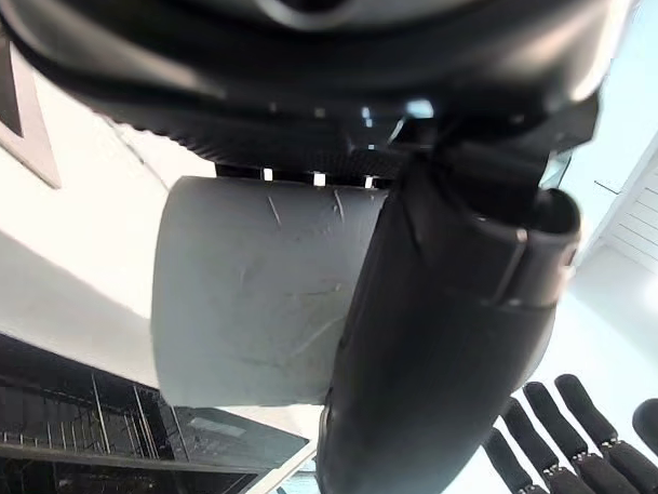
Query: In this picture, how far from the camera is pixel (188, 217), in inches? Roughly is fine. Answer in a sentence.
Result: The range from the camera to pixel (188, 217) is 3 in.
Query: Would you say pixel (344, 440) lies more than 1 in from where the camera is?
Result: Yes.
Query: Say the depth of pixel (506, 208). Give it in inches. Roughly is fine. Answer in a sentence.
Result: From where the picture was taken, pixel (506, 208) is about 2 in away.
Query: between pixel (385, 42) and pixel (204, 267) which is further from camera
Answer in a sentence.
Result: In this photo, of pixel (385, 42) and pixel (204, 267), the more distant one is pixel (204, 267).
